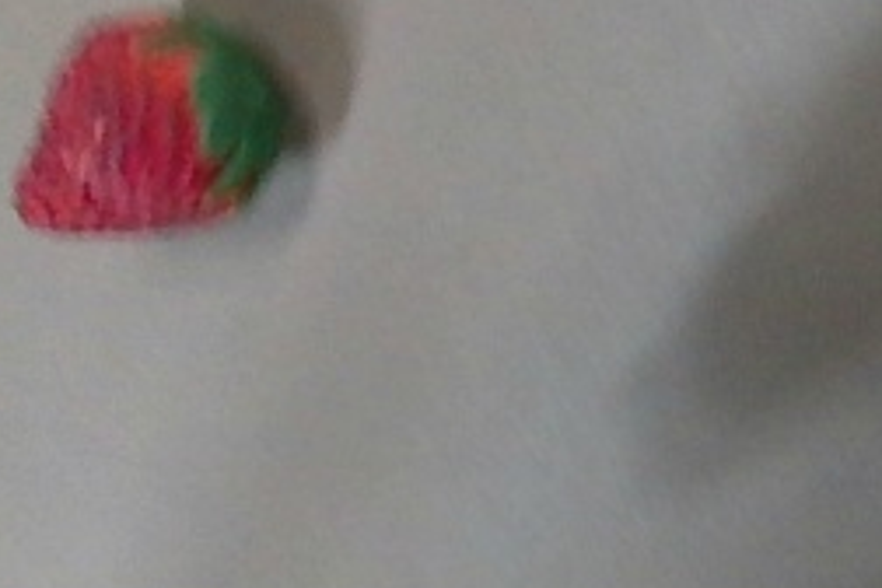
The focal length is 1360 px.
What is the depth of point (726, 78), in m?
0.17
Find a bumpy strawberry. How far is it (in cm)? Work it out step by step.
Pixel: (166, 113)
Endpoints: (43, 124), (285, 124)
Size in the image = 285 - 43 = 242 px
Physical size: about 3.5 cm
Distance = focal length * physical size / size in the image = 1360 * 3.5 / 242 = 19.7 cm
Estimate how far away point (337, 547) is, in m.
0.24
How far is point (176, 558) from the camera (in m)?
0.26
